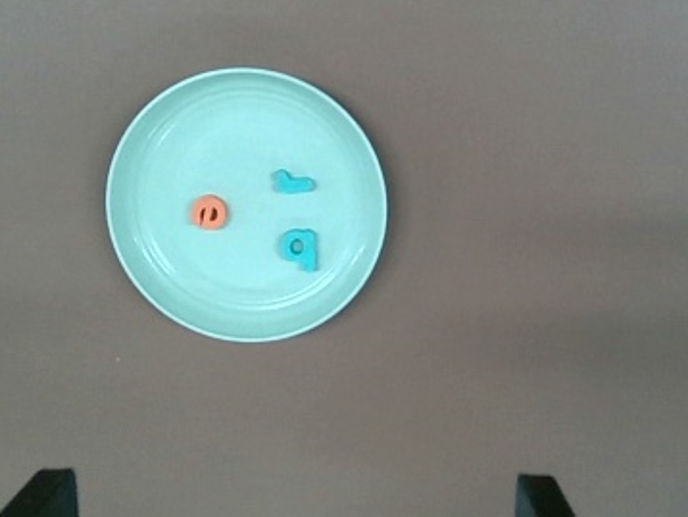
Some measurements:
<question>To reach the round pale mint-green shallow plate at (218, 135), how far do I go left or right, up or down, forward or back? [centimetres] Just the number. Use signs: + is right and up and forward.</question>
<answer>-8.2, +7.7, +38.3</answer>
